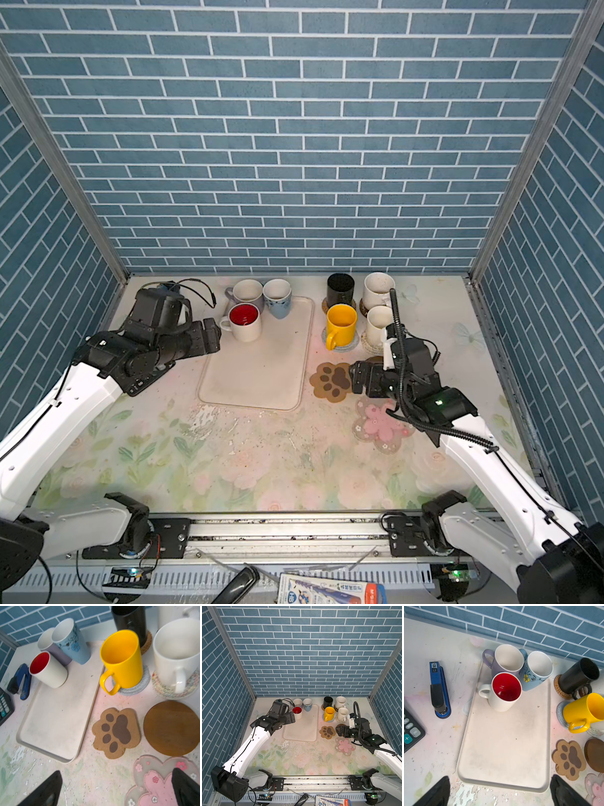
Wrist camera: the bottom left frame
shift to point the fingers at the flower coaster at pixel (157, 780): 0.084 m to the right, 0.128 m down.
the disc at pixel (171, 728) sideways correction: 0.118 m to the right.
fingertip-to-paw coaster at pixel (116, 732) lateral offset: 0.005 m to the right.
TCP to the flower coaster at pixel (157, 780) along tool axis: 0.078 m.
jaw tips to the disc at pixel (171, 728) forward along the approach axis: 0.130 m.
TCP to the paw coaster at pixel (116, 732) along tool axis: 0.162 m.
